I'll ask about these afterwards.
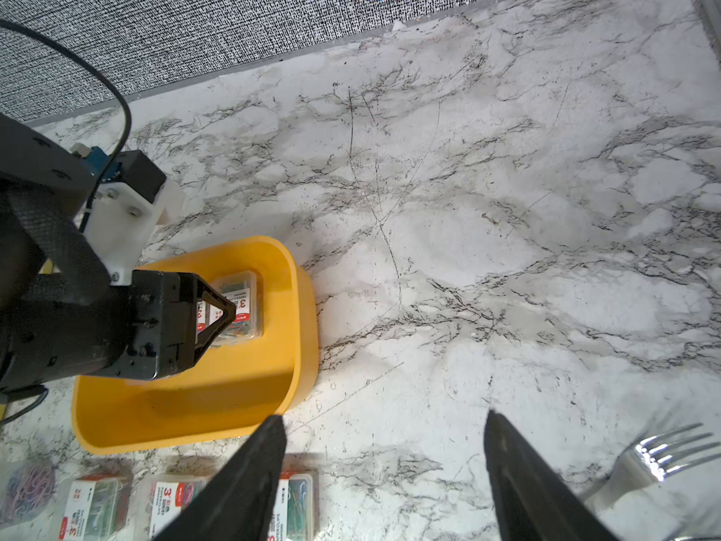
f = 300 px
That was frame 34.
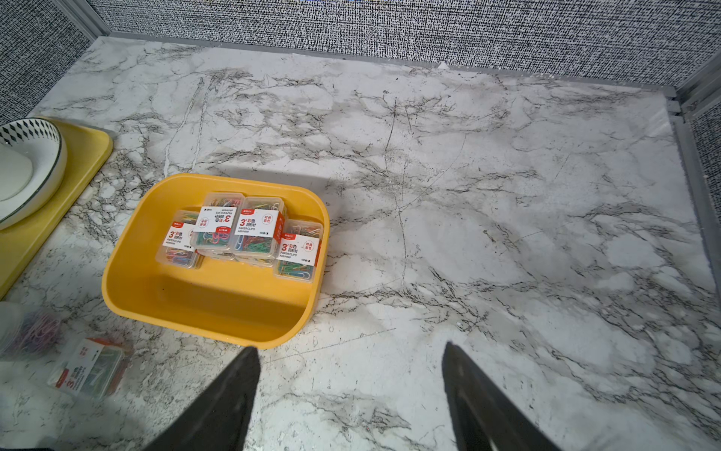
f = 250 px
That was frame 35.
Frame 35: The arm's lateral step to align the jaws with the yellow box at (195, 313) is 7.8 inches left.
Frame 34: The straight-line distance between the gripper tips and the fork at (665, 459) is 10.6 inches.
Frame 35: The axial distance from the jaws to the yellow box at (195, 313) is 6.7 inches.
